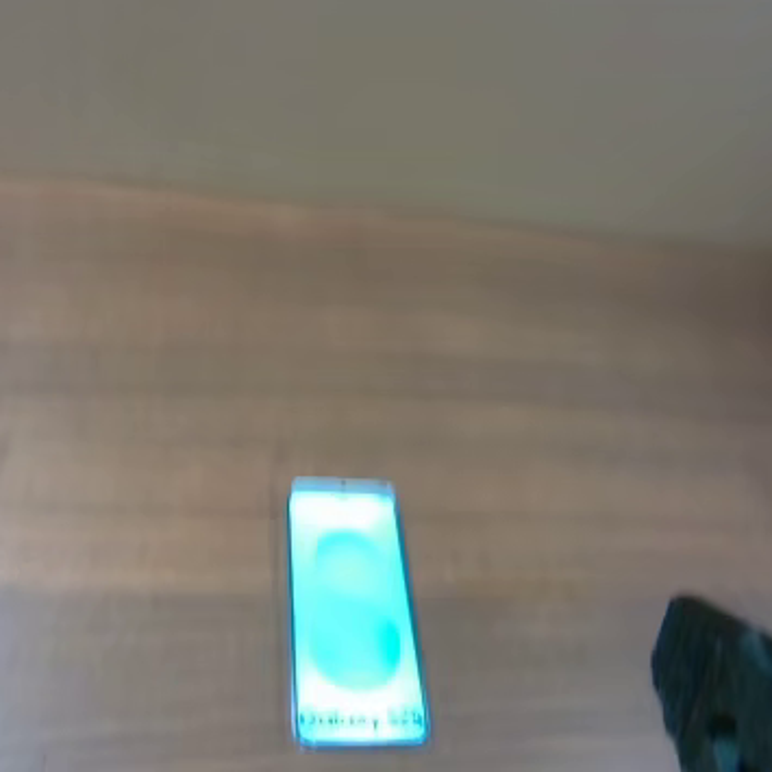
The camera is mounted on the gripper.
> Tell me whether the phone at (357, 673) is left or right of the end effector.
right
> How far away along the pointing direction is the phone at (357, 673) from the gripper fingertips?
19.6cm
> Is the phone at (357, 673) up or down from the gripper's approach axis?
down
